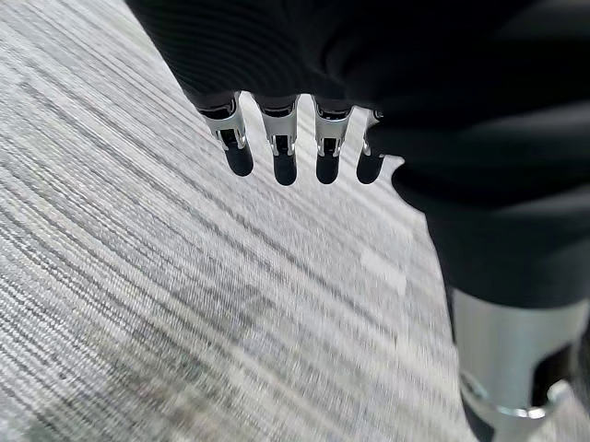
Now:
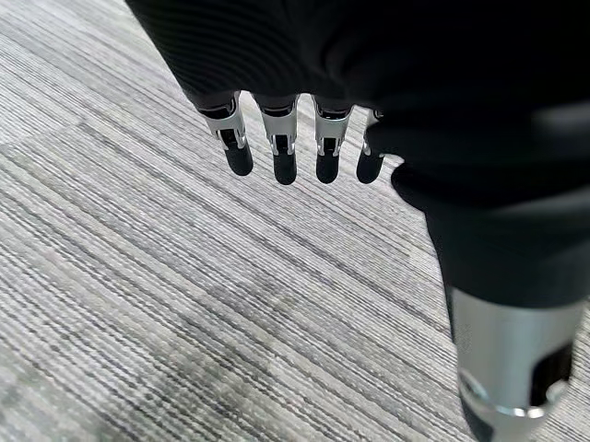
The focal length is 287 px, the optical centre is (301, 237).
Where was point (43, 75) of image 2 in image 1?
out of view
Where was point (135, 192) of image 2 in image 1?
[101, 181]
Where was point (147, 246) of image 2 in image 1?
[108, 239]
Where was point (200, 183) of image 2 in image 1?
[174, 178]
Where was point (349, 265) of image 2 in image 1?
[320, 274]
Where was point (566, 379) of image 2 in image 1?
on the gripper
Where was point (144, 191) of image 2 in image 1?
[111, 180]
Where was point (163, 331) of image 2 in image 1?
[117, 332]
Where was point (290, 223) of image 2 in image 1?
[265, 227]
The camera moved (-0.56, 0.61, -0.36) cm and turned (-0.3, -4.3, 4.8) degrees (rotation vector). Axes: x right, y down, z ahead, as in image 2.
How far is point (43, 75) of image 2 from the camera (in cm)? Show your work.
Match in image 1: out of view, so can't triangulate
Depth ≈ 38.4 cm
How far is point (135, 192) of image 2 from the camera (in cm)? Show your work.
Match in image 1: (101, 181)
Lens distortion: small
Without the rotation = (101, 181) rotated by (0.3, 4.3, -4.8) degrees = (128, 197)
Disparity in x = 128 - 135 = -7 px, too small to triangulate
Depth ≈ 31.7 cm
